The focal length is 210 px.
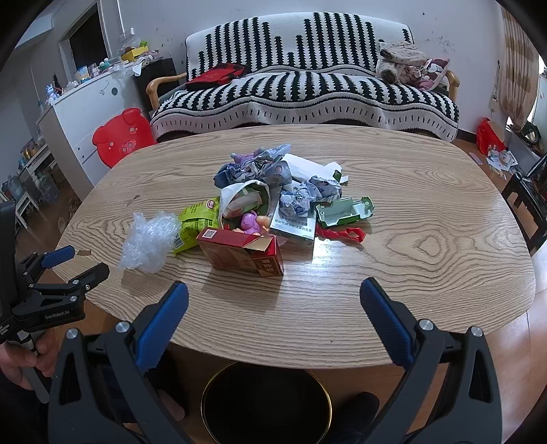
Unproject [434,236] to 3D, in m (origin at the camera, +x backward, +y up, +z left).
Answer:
(-0.249, -0.019, -0.240)

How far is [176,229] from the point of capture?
0.821ft

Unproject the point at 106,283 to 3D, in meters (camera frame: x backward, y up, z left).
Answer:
(-0.261, -0.102, 0.287)

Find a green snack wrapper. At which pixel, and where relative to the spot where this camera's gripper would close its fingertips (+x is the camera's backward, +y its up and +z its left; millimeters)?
(197, 224), offset (-135, 36, 104)

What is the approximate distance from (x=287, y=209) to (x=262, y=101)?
761 mm

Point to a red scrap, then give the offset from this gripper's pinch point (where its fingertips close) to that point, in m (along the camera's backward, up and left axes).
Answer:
[342, 235], offset (-0.138, 0.022, -0.088)

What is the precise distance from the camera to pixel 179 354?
57.0 centimetres

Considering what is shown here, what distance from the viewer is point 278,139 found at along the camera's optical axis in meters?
0.476

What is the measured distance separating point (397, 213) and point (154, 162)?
599 millimetres

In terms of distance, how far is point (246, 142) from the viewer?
484 mm

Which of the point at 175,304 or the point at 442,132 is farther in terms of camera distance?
the point at 442,132

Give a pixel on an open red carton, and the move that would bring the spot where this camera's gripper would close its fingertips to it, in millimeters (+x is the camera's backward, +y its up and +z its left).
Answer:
(241,254), offset (-93, 3, 37)

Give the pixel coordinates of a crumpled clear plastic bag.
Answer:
(149, 243)

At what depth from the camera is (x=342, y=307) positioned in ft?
0.696

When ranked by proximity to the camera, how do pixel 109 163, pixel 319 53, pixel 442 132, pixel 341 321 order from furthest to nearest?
pixel 319 53
pixel 109 163
pixel 442 132
pixel 341 321

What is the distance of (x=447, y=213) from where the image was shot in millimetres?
272

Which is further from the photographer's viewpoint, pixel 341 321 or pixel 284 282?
pixel 284 282

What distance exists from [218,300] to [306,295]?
105mm

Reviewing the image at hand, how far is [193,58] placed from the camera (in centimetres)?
106.8

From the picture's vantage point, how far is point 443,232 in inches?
9.89

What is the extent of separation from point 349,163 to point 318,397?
1.504 ft
